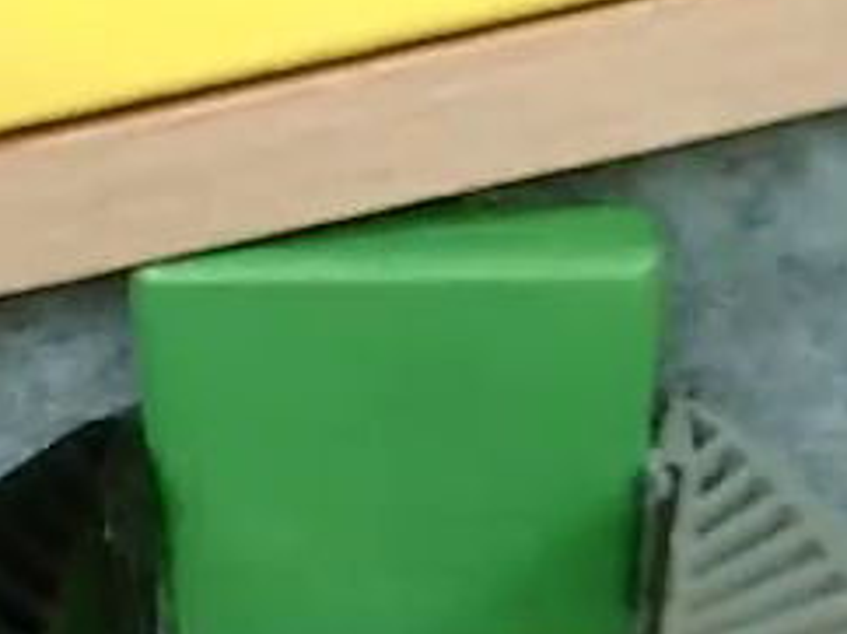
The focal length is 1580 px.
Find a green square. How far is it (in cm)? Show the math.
Pixel: (393, 415)
Endpoints: (152, 442), (648, 428)
Apparent size = sqrt((648 - 152)**2 + (442 - 428)**2) = 496 px
Real size ~ 3.5 cm
Distance from the camera = focal length * real size / apparent size = 1580 * 3.5 / 496 = 11.1 cm
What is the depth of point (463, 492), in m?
0.113
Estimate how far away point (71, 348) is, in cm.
11.7
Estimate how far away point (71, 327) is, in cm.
11.7
